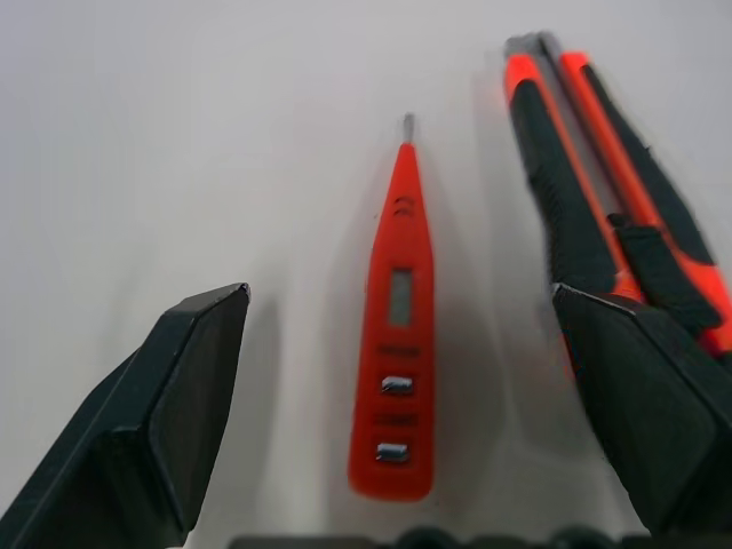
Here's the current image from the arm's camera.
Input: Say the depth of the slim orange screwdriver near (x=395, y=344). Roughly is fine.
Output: 0.10 m
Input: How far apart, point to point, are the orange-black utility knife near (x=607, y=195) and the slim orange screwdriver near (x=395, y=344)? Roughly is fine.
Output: 0.08 m
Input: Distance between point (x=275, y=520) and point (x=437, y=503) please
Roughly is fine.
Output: 0.03 m
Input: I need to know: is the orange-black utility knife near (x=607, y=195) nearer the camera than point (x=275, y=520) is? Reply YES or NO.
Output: NO
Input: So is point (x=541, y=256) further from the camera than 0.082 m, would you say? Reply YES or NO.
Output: YES
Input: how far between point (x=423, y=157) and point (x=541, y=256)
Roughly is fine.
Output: 0.05 m
